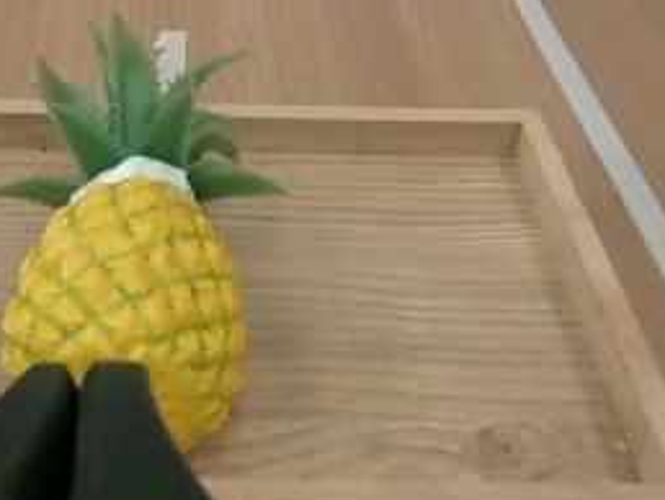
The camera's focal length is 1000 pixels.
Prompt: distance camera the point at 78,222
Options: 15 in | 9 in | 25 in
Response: 9 in

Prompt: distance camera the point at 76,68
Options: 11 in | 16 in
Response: 16 in

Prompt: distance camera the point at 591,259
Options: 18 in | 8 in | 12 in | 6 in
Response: 12 in

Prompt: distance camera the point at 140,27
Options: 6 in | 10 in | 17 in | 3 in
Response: 17 in

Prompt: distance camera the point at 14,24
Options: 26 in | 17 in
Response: 17 in

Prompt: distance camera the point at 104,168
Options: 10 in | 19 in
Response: 10 in

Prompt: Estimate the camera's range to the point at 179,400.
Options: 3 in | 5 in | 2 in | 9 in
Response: 9 in

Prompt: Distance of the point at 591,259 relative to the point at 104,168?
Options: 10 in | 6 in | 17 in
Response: 6 in

